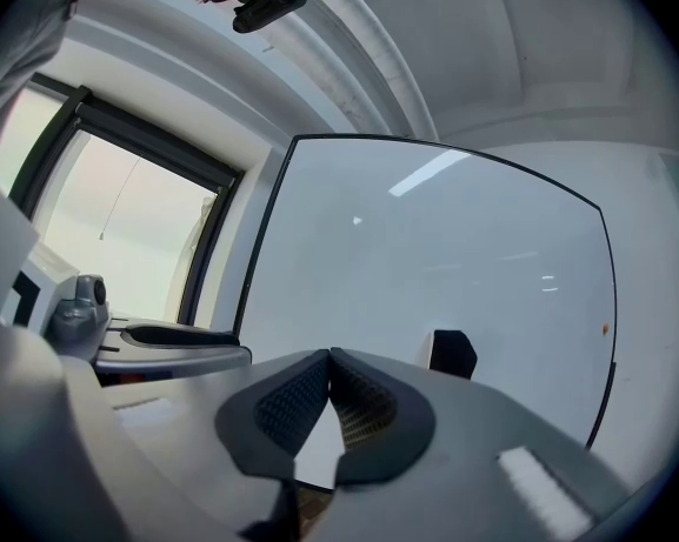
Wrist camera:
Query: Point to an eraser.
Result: column 452, row 354
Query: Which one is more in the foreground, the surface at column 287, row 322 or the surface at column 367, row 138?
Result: surface at column 287, row 322
